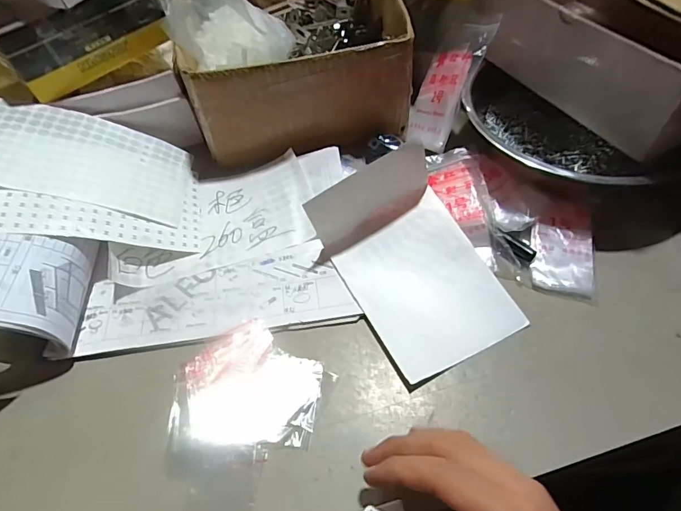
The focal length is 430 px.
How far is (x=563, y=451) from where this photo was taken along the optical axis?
0.320m

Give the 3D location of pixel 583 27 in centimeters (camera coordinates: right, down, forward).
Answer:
(23.4, -21.9, 41.5)

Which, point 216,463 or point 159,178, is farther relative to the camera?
point 159,178

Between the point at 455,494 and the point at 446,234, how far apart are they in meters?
0.245

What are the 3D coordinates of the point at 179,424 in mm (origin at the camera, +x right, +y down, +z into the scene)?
(-126, 133, 340)

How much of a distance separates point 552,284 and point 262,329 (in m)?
0.270

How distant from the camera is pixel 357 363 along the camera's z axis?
367 mm

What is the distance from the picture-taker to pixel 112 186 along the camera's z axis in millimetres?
442

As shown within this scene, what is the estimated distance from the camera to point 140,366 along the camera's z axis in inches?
14.58

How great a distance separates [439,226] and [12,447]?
0.405 m

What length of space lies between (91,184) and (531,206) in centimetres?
44.4

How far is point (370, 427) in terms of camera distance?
336mm

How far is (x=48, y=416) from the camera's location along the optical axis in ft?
1.148

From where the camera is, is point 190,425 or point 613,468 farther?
point 613,468

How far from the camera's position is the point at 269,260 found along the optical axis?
17.17 inches

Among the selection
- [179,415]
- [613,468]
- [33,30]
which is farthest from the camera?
[613,468]

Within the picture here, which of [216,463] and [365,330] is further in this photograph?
[365,330]

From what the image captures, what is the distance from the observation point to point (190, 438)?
1.089 feet

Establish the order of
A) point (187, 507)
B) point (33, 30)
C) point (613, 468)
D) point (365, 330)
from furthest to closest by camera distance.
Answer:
point (613, 468), point (33, 30), point (365, 330), point (187, 507)

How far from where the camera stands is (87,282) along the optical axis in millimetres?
409

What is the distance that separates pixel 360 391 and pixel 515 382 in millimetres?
128

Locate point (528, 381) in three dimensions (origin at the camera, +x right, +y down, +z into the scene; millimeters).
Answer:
(156, 104, 356)

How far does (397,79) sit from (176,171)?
0.274m
